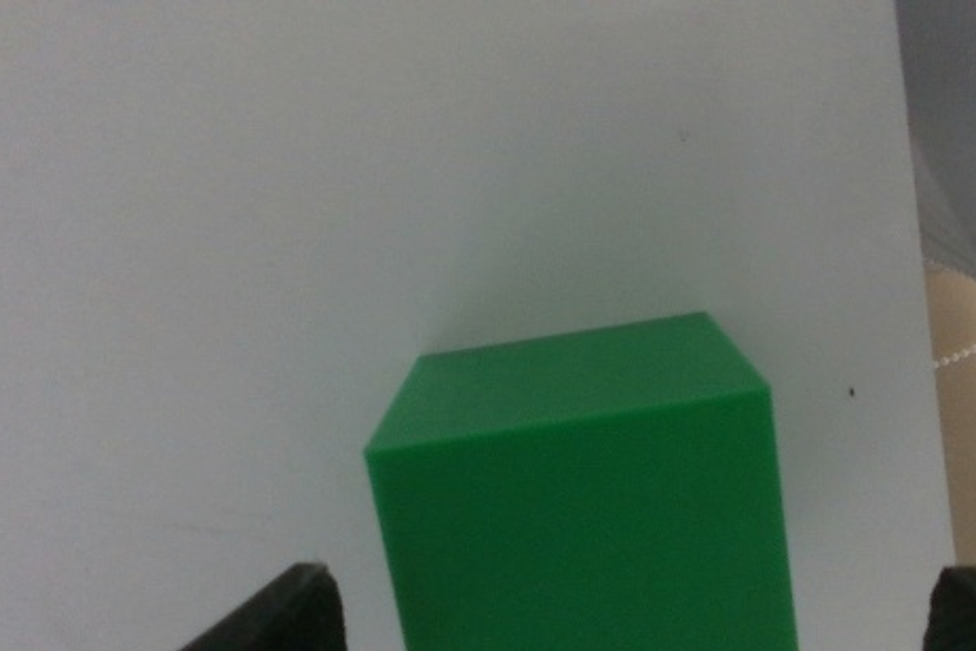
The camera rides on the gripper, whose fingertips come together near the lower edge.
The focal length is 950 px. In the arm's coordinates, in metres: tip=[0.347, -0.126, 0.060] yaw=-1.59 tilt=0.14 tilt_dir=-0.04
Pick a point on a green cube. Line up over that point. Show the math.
Green cube: pixel (584, 537)
Spot straight below the gripper: (637, 623)
Offset right in the picture ≈ -0.006 m
Offset up in the picture ≈ 0.011 m
Picture right, in the arm's axes = (cos(yaw), sin(yaw)) = (cos(-1.59), sin(-1.59)) = (-0.019, -1.000)
Picture up, in the arm's axes = (-sin(yaw), cos(yaw)) = (1.000, -0.019)
Move = offset right × picture right + offset up × picture up = -0.006 × (-0.019, -1.000) + 0.011 × (1.000, -0.019) = (0.011, 0.006) m
New position = tip + move = (0.347, -0.126) + (0.011, 0.006) = (0.358, -0.120) m
Distance to move = √(0.011² + 0.006²) = 0.013 m
Already lined up (within 0.02 m)? 0.013 < 0.02, so yes
